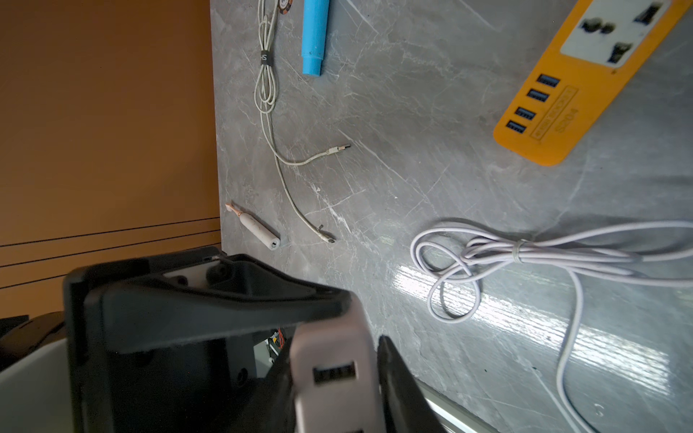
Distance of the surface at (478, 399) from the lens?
25 cm
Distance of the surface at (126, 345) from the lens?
8 cm
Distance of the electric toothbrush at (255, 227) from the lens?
49 cm
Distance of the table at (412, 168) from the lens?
27 cm
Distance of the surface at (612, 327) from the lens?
18 cm
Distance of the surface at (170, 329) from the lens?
8 cm
